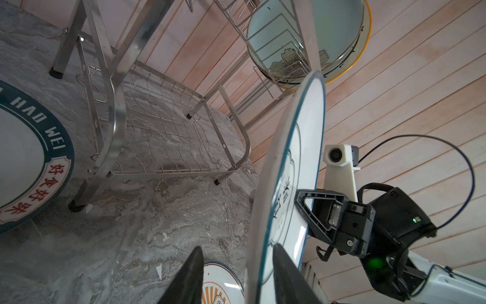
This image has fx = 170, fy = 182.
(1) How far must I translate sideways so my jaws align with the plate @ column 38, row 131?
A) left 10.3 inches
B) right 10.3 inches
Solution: A
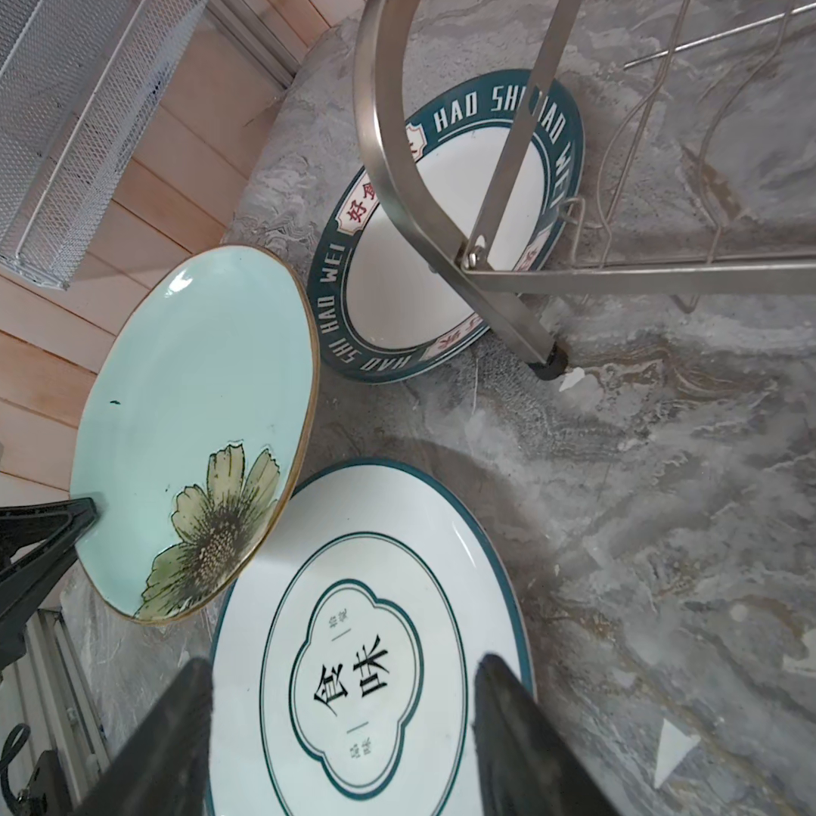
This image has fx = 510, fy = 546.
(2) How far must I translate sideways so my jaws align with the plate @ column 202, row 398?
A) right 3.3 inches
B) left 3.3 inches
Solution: B
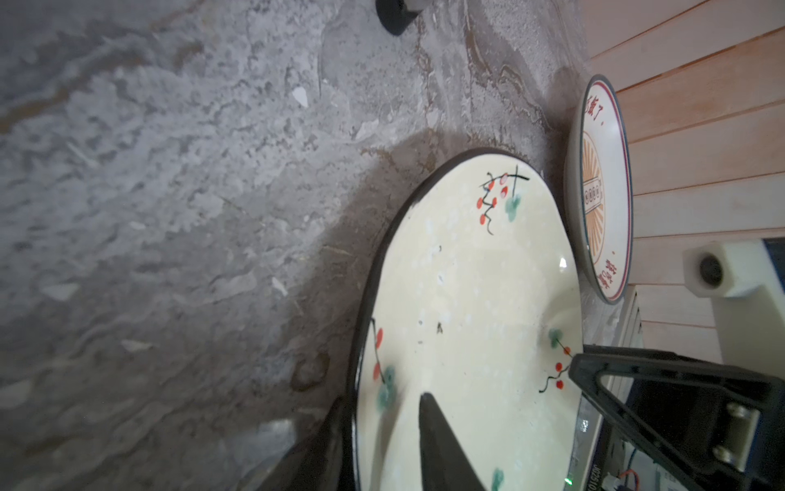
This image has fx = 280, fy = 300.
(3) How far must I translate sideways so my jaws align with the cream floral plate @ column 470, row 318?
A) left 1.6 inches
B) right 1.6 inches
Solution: B
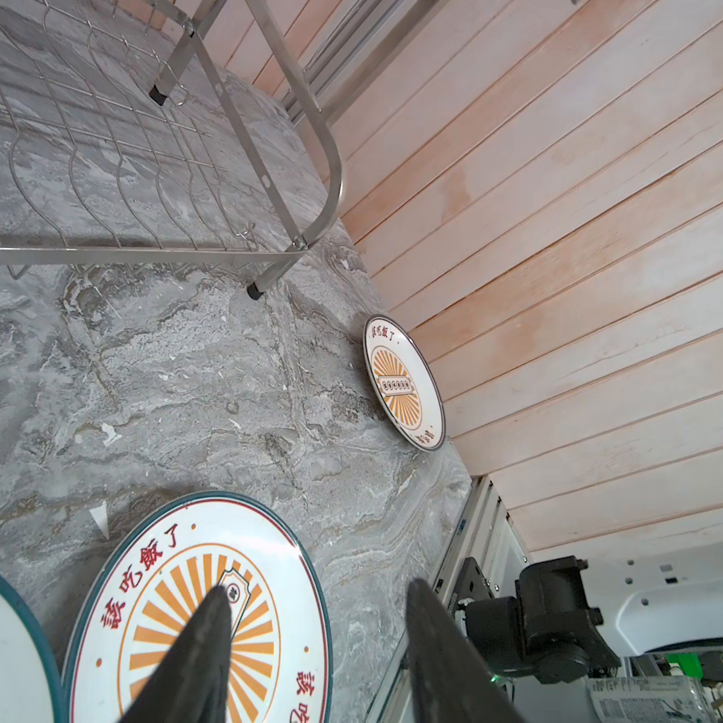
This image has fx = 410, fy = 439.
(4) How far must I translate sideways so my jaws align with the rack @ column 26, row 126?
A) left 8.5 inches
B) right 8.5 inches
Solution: A
